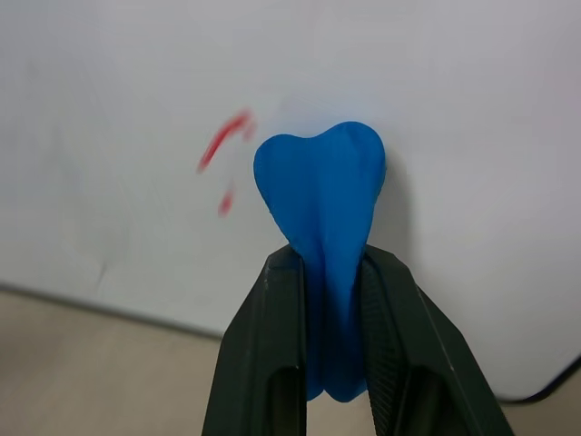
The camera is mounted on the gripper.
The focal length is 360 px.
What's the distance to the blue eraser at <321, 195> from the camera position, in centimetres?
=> 8.8 cm
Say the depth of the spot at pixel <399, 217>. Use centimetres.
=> 10.6 cm
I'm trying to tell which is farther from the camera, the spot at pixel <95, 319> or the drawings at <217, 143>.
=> The spot at pixel <95, 319>
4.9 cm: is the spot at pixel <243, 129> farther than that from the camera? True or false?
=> True
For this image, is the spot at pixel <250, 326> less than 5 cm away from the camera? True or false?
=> False
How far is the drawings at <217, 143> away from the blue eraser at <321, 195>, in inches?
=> 1.4 in
